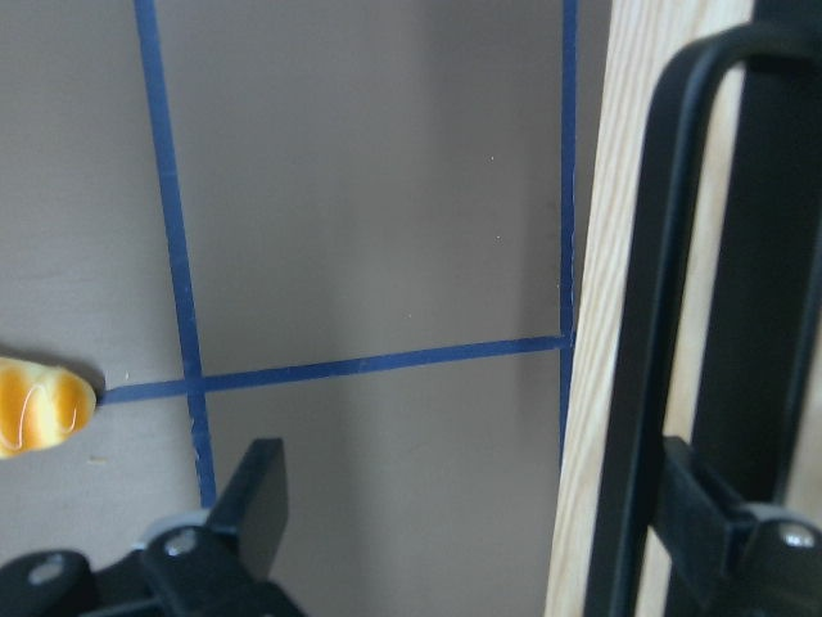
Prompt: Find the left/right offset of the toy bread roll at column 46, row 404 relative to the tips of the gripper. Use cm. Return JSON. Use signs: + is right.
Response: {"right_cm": -21.1}

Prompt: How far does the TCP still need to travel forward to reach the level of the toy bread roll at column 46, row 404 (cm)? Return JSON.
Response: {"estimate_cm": 14.4}

